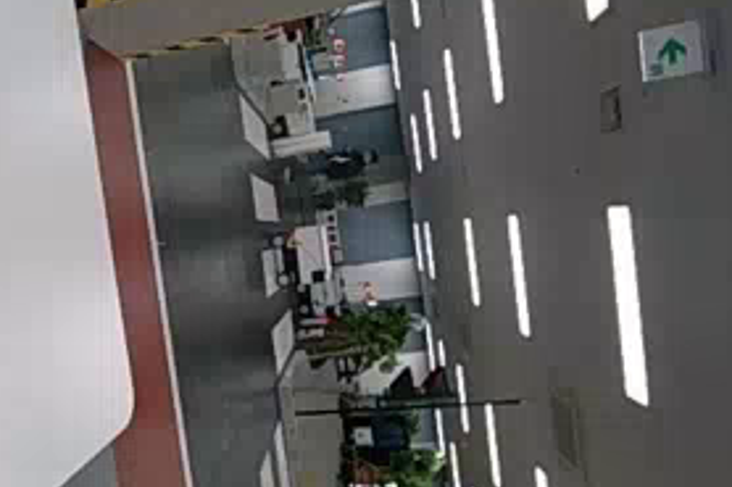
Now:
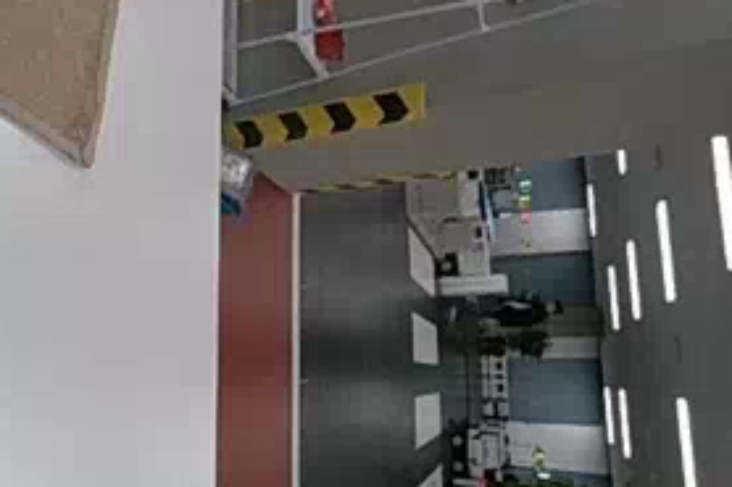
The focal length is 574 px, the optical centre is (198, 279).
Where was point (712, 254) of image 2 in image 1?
[484, 93]
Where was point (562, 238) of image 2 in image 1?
[373, 93]
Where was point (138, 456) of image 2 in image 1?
[49, 206]
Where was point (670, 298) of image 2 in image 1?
[457, 136]
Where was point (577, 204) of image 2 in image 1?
[383, 59]
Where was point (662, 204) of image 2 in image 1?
[447, 51]
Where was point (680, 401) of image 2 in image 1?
[466, 221]
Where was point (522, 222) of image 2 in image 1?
[338, 81]
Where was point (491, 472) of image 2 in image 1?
[331, 309]
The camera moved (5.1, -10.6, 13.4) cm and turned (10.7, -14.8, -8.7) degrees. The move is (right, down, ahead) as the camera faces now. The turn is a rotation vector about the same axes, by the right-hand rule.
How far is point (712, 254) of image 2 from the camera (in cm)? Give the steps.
Match in image 1: (484, 93)
Lens distortion: small
Corrected for the turn = (484, 93) rotated by (-10.7, 14.8, 8.7) degrees = (707, 246)
Shift in y = 246 - 254 = -8 px, too small to triangulate
Estimated depth: about 544.8 cm
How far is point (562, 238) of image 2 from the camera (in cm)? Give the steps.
Match in image 1: (373, 93)
Lens distortion: small
Corrected for the turn = (373, 93) rotated by (-10.7, 14.8, 8.7) degrees = (563, 233)
Shift in y = 233 - 238 = -5 px, too small to triangulate
Estimated depth: about 1019.0 cm
